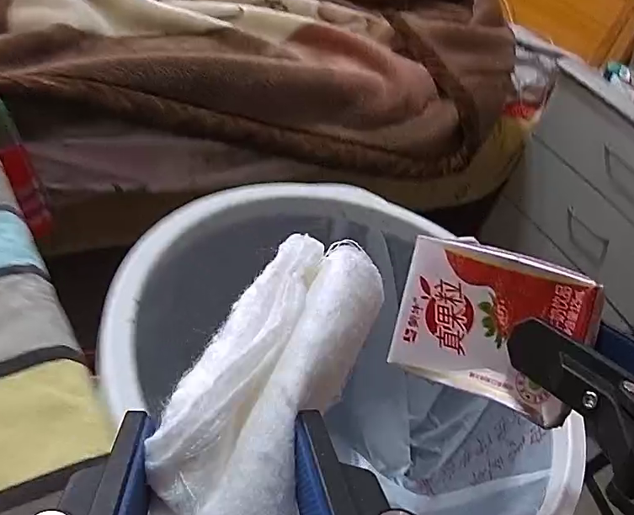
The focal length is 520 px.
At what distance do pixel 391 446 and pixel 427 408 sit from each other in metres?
0.039

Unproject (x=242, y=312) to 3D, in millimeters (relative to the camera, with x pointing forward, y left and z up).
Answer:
(135, 19, -15)

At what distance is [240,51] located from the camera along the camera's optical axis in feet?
2.112

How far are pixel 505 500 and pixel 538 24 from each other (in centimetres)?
126.5

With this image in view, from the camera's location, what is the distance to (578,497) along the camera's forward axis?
0.198m

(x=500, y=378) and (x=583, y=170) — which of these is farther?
(x=583, y=170)

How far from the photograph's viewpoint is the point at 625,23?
97.6 cm

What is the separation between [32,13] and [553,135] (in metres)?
0.849

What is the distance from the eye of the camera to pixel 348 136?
2.053ft

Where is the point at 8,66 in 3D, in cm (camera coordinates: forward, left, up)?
(45.3, 31.7, 21.1)

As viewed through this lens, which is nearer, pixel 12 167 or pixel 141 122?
pixel 12 167

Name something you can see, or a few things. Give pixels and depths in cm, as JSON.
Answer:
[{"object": "white trash bin", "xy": [148, 283], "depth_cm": 21.8}, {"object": "crumpled white paper towel", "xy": [274, 375], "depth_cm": 12.3}, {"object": "brown blanket", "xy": [232, 39], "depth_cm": 65.4}]

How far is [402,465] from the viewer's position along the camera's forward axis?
350mm

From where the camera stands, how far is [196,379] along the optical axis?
11.5 centimetres

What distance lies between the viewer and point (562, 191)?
2.853ft

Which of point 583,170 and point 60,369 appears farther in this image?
point 583,170

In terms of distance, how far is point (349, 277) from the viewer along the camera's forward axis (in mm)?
150

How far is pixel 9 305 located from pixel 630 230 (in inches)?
35.00
